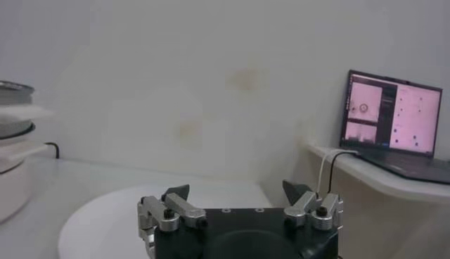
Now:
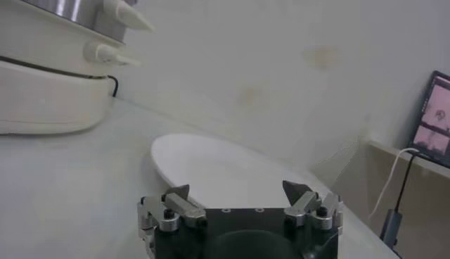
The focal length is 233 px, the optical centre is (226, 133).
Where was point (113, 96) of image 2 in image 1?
[56, 158]
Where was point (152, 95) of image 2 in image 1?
[93, 149]
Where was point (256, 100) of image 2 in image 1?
[192, 133]
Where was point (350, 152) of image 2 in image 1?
[292, 158]
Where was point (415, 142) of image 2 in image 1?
[346, 138]
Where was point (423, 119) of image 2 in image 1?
[349, 116]
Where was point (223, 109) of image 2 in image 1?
[164, 147]
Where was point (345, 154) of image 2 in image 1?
[288, 161]
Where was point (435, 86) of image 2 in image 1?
[353, 83]
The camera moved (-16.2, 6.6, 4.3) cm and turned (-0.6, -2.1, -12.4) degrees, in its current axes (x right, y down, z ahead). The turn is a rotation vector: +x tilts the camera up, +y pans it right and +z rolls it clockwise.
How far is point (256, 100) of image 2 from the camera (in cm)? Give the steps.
Match in image 1: (192, 133)
Lens distortion: small
With the camera's turn undone = (192, 133) rotated by (0.6, 2.1, 12.4) degrees = (202, 124)
Shift in x = 202 - 256 = -54 px
Pixels from centre = 202 - 226 = -24 px
Depth = (focal length * move right - pixels from centre * move ahead) / shift = (233 * (-16.2) - (-24) * 4.3) / (-54) = (-3774.6 - (-103.2)) / (-54) = -3671.4 / (-54) = 68.0 cm
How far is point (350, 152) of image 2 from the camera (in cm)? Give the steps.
Match in image 1: (292, 158)
Lens distortion: small
With the camera's turn undone = (292, 158) rotated by (0.6, 2.1, 12.4) degrees = (294, 170)
Shift in x = 294 - 350 = -56 px
Pixels from centre = 294 - 226 = 68 px
Depth = (focal length * move right - pixels from centre * move ahead) / shift = (233 * (-16.2) - 68 * 4.3) / (-56) = (-3774.6 - 292.4) / (-56) = -4067 / (-56) = 72.6 cm
